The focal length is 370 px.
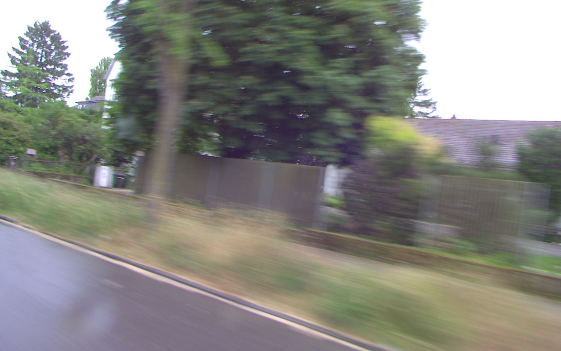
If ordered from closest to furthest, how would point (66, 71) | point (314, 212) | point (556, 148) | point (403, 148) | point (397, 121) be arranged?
point (403, 148) < point (314, 212) < point (397, 121) < point (556, 148) < point (66, 71)

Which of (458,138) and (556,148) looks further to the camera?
(458,138)

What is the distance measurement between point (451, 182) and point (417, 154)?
1031 millimetres

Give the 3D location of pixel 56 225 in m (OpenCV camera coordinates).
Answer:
(-4.75, 1.04, 8.05)

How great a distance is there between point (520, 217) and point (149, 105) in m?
10.8

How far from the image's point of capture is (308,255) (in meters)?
6.25

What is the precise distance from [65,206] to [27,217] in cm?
168

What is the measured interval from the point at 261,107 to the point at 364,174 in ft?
12.5

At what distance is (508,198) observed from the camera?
7.80m

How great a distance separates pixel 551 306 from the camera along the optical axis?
5797 millimetres

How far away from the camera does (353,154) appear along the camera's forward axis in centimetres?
1376

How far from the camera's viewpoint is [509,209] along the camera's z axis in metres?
7.03

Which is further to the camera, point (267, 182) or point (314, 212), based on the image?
point (267, 182)

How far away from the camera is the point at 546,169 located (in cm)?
1598

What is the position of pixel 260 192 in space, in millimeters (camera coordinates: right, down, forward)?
(-572, 471, 10531)

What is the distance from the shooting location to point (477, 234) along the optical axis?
7.79 m

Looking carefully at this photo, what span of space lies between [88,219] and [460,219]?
7.82 metres

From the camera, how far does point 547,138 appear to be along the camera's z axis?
54.1 feet

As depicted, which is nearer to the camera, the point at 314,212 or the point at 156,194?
the point at 156,194

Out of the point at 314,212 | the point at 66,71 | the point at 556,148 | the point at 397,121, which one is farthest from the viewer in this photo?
the point at 66,71

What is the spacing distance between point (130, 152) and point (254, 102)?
7.22 meters

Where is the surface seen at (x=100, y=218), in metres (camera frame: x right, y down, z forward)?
(-3.76, 0.87, 7.91)

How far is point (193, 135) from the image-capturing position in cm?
1866
